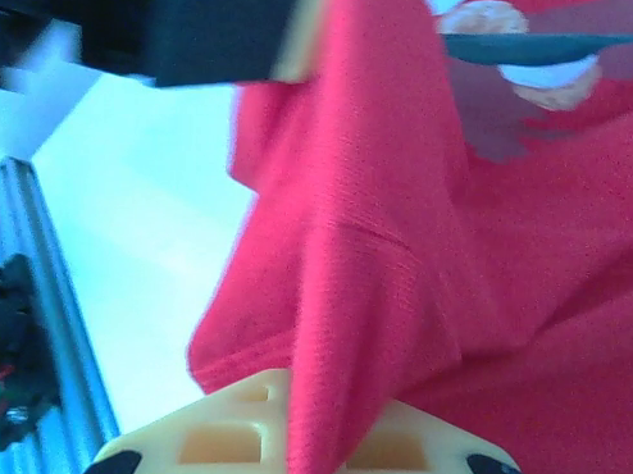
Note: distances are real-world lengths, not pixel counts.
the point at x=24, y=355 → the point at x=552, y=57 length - 439mm.
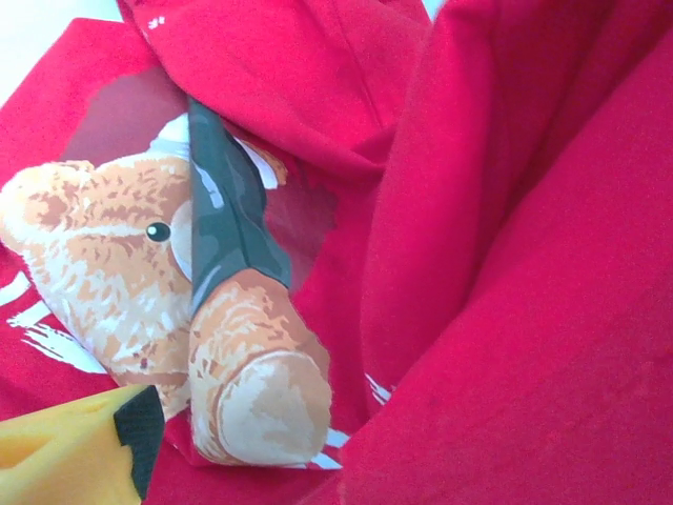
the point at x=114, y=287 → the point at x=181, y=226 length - 38mm.
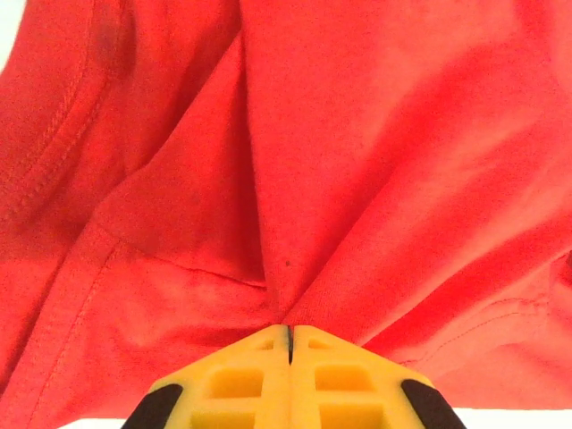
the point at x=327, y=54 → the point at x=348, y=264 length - 70mm.
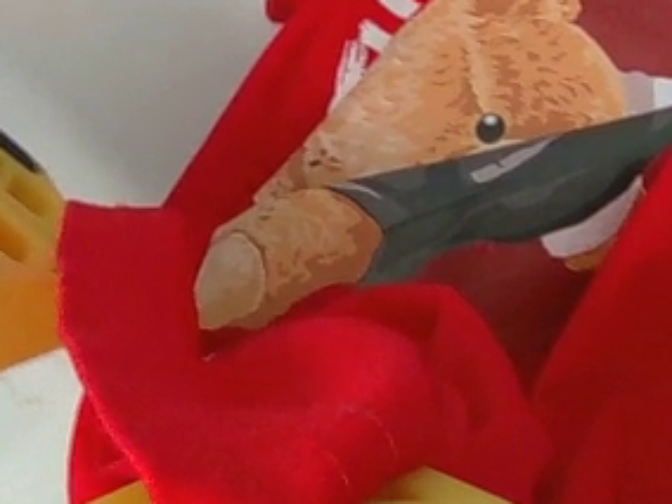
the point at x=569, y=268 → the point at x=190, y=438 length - 202mm.
